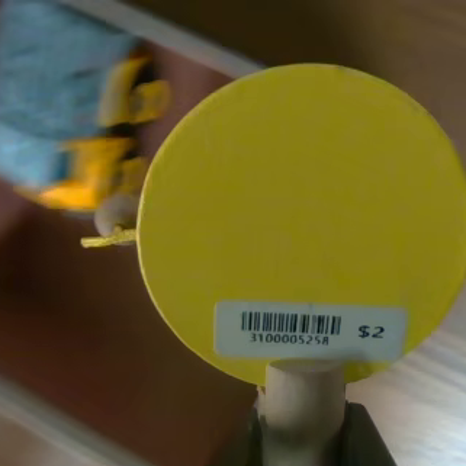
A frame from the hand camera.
How far back from the lens is the pale wooden dowel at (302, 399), in centimeters?
=> 7.1 centimetres, roughly.
how far is the pale wooden dowel off the gripper line vertically in the hand cam
Give it in centimeters.
=> 2.3 centimetres up in the wrist view.
